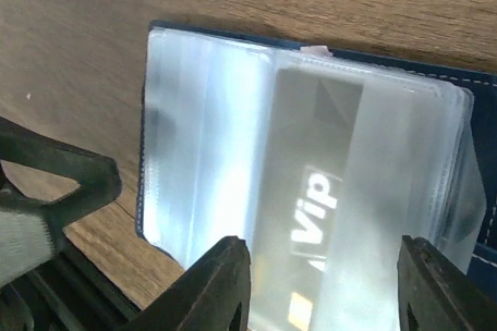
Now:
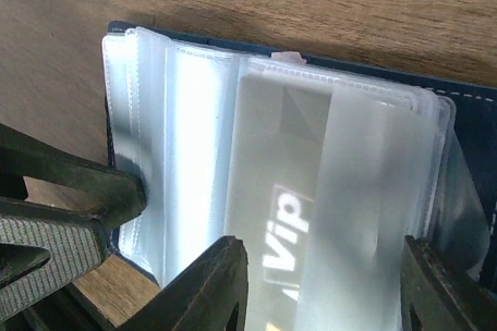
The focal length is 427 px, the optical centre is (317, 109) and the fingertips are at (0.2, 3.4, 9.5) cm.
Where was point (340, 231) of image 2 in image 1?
[366, 207]
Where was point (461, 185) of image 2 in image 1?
[469, 162]
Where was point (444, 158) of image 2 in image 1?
[461, 140]
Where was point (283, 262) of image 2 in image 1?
[311, 236]
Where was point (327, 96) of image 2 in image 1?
[359, 87]
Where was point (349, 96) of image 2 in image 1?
[379, 87]
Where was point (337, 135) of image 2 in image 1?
[366, 121]
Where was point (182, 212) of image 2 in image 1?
[214, 192]
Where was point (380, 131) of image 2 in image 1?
[407, 117]
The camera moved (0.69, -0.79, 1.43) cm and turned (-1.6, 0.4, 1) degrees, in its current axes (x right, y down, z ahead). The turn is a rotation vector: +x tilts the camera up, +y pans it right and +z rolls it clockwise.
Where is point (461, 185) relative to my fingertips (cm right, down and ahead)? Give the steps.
In image 1: (469, 162)
Lens distortion: small
Without the rotation = (469, 162) rotated by (1.6, -0.4, -1) degrees = (466, 147)
Disparity in y = 147 - 185 = -38 px
Pixels from centre = 147 - 109 = 38 px
Depth = (focal length · move down - pixels from centre · move ahead) / disparity = (427 · (-0.79) - 38 · 1.43) / (-38) = (-337.33 - 54.34) / (-38) = -391.67 / (-38) = 10.3 cm
Right of the camera = (x - centre x) · depth / focal length = (461 - 317) · 10.3 / 427 = 3.5 cm
Down from the camera = (y - centre y) · depth / focal length = (185 - 109) · 10.3 / 427 = 1.8 cm
From the fingertips = (right, down, depth) - fingertips = (3.5, 1.8, 10.3) - (0.2, 3.4, 9.5) = (3.3, -1.6, 0.8) cm
Would the fingertips close on that exact spot? maybe
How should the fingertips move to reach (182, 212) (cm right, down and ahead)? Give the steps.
In image 1: (214, 192)
Lens distortion: small
Without the rotation = (214, 192) rotated by (1.6, -0.4, -1) degrees = (213, 182)
Disparity in x = 213 - 182 = 31 px
Pixels from centre = 213 - 317 = -104 px
Depth = (focal length · move right - pixels from centre · move ahead) / disparity = (427 · 0.69 - (-104) · 1.43) / 31 = (294.63 - (-148.72)) / 31 = 443.35 / 31 = 14.3 cm
Right of the camera = (x - centre x) · depth / focal length = (182 - 317) · 14.3 / 427 = -4.5 cm
Down from the camera = (y - centre y) · depth / focal length = (212 - 109) · 14.3 / 427 = 3.4 cm
From the fingertips = (right, down, depth) - fingertips = (-4.5, 3.4, 14.3) - (0.2, 3.4, 9.5) = (-4.7, 0.0, 4.8) cm
Would the fingertips close on that exact spot? no
